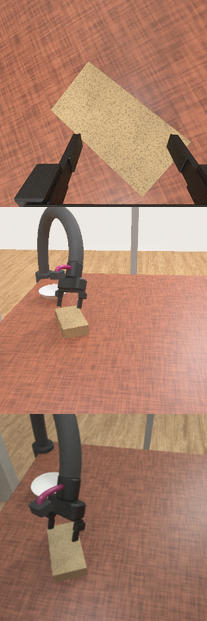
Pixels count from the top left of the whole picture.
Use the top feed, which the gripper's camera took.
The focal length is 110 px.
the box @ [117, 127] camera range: 5.2 inches
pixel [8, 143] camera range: 8.7 inches
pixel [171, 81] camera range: 5.9 inches
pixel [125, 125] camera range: 5.1 inches
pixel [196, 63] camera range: 5.6 inches
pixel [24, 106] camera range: 8.5 inches
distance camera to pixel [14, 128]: 8.6 inches
